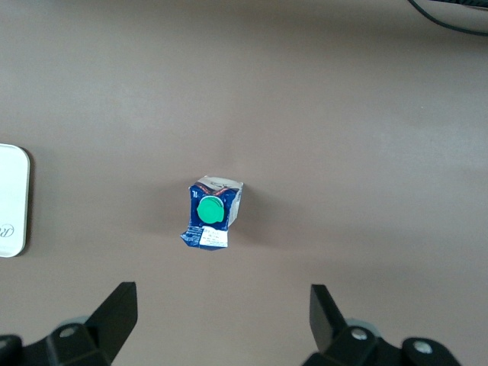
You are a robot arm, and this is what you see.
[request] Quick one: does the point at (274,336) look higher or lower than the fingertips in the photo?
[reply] lower
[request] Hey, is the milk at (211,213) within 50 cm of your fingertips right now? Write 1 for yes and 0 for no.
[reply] 1
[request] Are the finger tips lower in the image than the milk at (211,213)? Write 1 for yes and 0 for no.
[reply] 1
